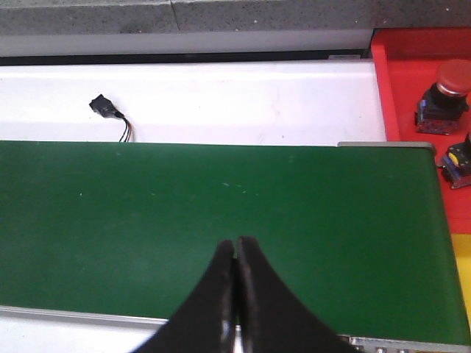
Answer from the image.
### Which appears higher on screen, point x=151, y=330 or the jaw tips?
The jaw tips are higher in the picture.

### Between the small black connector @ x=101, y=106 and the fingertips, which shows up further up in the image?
The small black connector @ x=101, y=106 is further up in the image.

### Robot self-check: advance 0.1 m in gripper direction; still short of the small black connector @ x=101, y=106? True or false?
true

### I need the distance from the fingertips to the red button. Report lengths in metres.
The straight-line distance between the gripper tips and the red button is 0.297 m.

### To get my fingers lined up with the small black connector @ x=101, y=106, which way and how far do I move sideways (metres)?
Lining my fingers up with the small black connector @ x=101, y=106 takes a sideways move of 0.156 m left.

